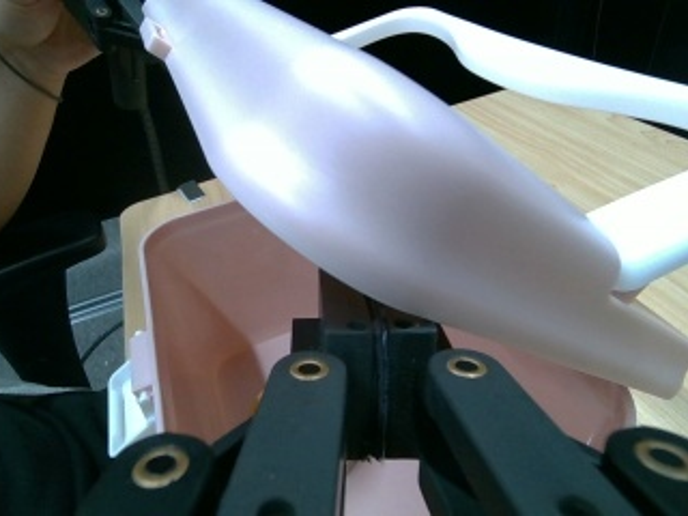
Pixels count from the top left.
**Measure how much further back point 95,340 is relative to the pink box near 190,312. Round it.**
Approx. 1.01m

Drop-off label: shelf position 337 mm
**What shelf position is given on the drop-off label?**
The drop-off label gives a shelf position of 337 mm.

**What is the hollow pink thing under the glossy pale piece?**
A pink plastic container

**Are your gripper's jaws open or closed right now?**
My gripper's jaws look closed.

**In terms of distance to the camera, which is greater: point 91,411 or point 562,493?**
Point 91,411

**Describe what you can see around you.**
I see a pink plastic container on a light wood-grain table, with a glossy pale lid-like piece tilted up over it and white handle-like parts to the right. My black gripper is in front of them, and a person's arm is at the upper left against a dark background.

